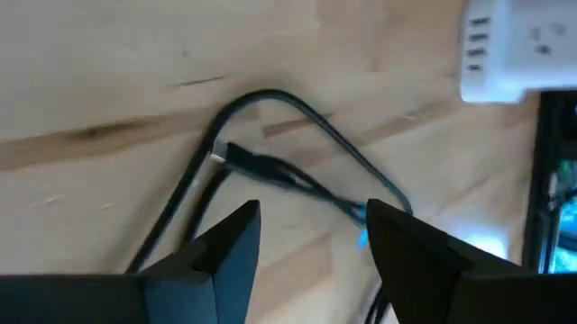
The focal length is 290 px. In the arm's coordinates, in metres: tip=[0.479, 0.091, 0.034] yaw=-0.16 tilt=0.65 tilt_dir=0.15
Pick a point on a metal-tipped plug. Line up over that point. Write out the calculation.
Metal-tipped plug: pixel (236, 157)
Spot straight below the gripper: (260, 188)
Error right in the picture ≈ -0.012 m
Error up in the picture ≈ 0.017 m
Picture right, in the arm's axes = (cos(yaw), sin(yaw)) = (cos(-0.16), sin(-0.16)) = (0.987, -0.159)
Picture up, in the arm's axes = (-sin(yaw), cos(yaw)) = (0.159, 0.987)
Move = error right × picture right + error up × picture up = -0.012 × (0.987, -0.159) + 0.017 × (0.159, 0.987) = (-0.009, 0.019) m
Target = tip + move = (0.479, 0.091) + (-0.009, 0.019) = (0.470, 0.110) m
Length of the move = √((-0.009)² + 0.019²) = 0.021 m
Lined up to begin with (within 0.02 m)? 0.021 ≥ 0.02, so no
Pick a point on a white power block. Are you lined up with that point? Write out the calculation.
White power block: pixel (517, 49)
Spot straight below the gripper: (260, 188)
Error right in the picture ≈ 0.193 m
Error up in the picture ≈ 0.082 m
Picture right, in the arm's axes = (cos(yaw), sin(yaw)) = (cos(-0.16), sin(-0.16)) = (0.987, -0.159)
Picture up, in the arm's axes = (-sin(yaw), cos(yaw)) = (0.159, 0.987)
Move = error right × picture right + error up × picture up = 0.193 × (0.987, -0.159) + 0.082 × (0.159, 0.987) = (0.204, 0.050) m
Target = tip + move = (0.479, 0.091) + (0.204, 0.050) = (0.683, 0.141) m
Length of the move = √(0.204² + 0.050²) = 0.210 m
Lined up (within 0.02 m)? 0.210 ≥ 0.02, so no
